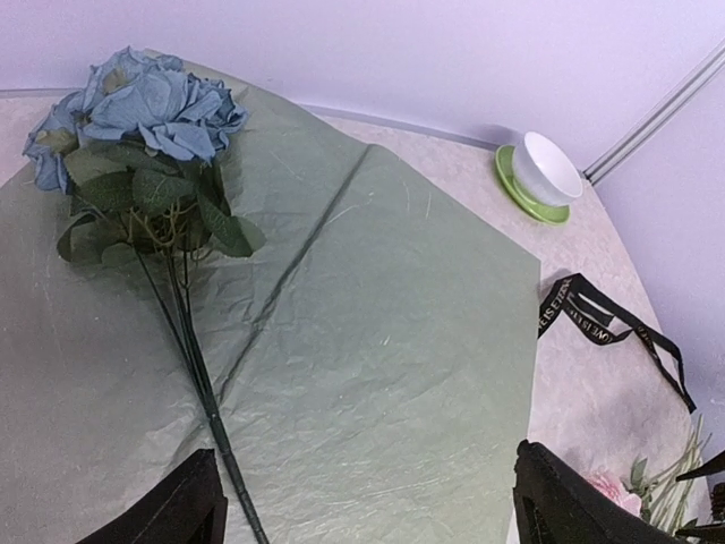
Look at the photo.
[INFO] the surface at (662, 205) distance to camera: 63.3 centimetres
[INFO] the surface at (658, 410) observed depth: 46.3 centimetres
[INFO] estimated depth of the surface at (205, 54): 36.4 centimetres
[INFO] farther object (the surface at (124, 132) | the surface at (370, 212)): the surface at (370, 212)
[INFO] range to the surface at (434, 134): 54.5 centimetres
[INFO] 3D distance between the surface at (658, 410) and the surface at (205, 54): 76.2 centimetres
